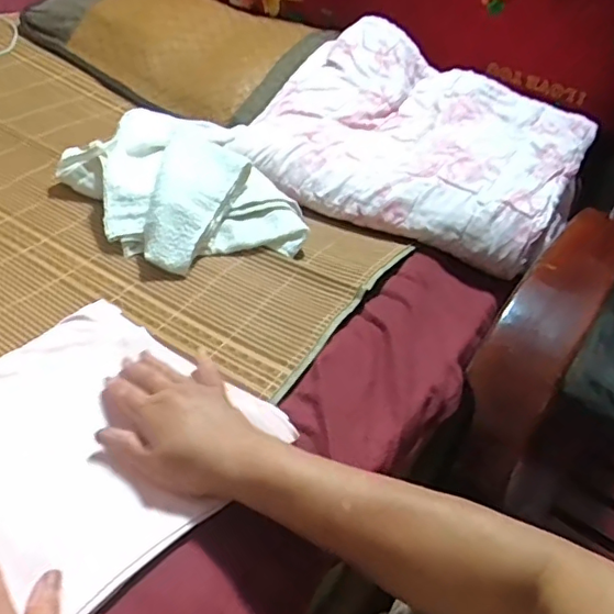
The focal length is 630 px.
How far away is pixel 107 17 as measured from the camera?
111.7cm

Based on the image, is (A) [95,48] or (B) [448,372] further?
(A) [95,48]

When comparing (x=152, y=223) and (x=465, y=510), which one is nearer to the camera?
(x=465, y=510)

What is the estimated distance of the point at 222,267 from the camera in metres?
0.72

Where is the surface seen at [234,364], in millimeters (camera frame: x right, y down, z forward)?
(-70, 55, 607)

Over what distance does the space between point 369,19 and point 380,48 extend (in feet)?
0.26

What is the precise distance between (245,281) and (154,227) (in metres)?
0.12

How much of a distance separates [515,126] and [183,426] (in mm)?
666

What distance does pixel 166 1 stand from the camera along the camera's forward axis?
1.15m

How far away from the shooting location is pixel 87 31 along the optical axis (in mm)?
1118

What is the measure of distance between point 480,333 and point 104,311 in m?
0.42

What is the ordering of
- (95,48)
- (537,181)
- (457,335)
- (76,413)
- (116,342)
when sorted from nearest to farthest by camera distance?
1. (76,413)
2. (116,342)
3. (457,335)
4. (537,181)
5. (95,48)

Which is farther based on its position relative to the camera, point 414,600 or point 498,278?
point 498,278

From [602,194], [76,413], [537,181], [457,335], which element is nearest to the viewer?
[76,413]

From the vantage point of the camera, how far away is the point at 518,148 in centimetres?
82.4

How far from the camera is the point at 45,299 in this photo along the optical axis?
2.191 feet

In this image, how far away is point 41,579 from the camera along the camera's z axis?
0.41m

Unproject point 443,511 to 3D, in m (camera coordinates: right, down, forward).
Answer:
(0.089, 0.134, 0.414)

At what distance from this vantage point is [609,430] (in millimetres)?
786

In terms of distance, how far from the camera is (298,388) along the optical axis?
1.906 feet

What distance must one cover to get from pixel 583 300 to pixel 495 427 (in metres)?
0.17

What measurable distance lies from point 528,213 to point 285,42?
55.3 centimetres

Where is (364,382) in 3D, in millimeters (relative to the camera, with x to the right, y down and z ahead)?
(55, 73, 604)
